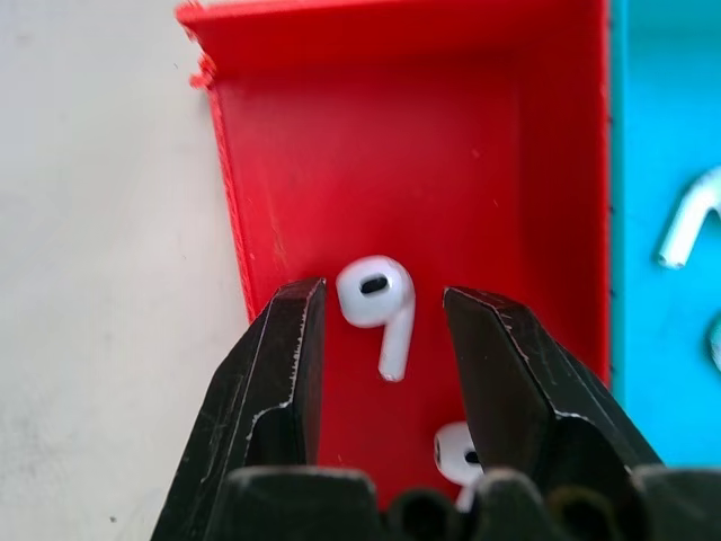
How far does the camera sit from the shallow blue tray at pixel (664, 112)?
Close to 4.2 inches.
what is distance of the red tray at pixel (338, 145) to the camera
Close to 4.0 inches.
The spot at (331, 115) is how far from the camera?
Roughly 4.0 inches.
Tell me the distance from the camera to the spot at (136, 296).
About 4.3 inches from the camera.
How far from the camera would you say the spot at (174, 211) is?
4.1 inches or so.
I'd like the distance from the camera to the spot at (95, 387).
The camera is 4.4 inches from the spot at (95, 387).
